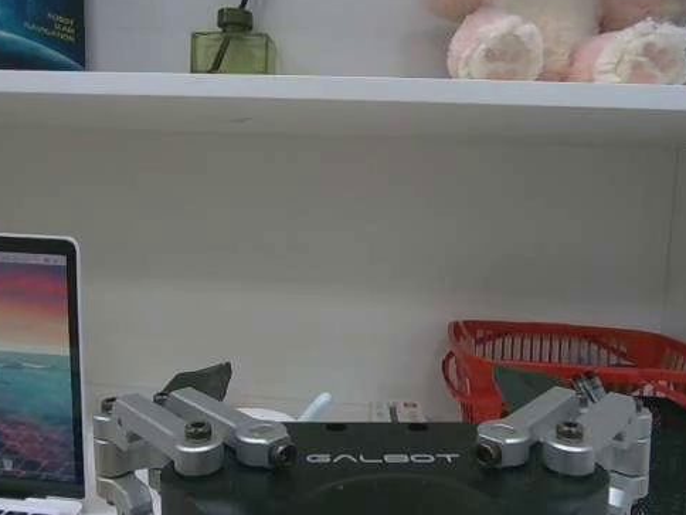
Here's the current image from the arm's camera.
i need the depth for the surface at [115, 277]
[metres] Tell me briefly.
About 0.701m from the camera.
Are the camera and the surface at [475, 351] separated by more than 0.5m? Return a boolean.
True
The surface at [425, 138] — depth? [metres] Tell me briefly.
0.642m from the camera.
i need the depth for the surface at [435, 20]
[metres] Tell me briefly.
Its depth is about 0.635m.
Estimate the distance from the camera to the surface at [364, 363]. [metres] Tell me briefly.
I'd say 0.684m.
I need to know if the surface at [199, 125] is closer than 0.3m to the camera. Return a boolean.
False
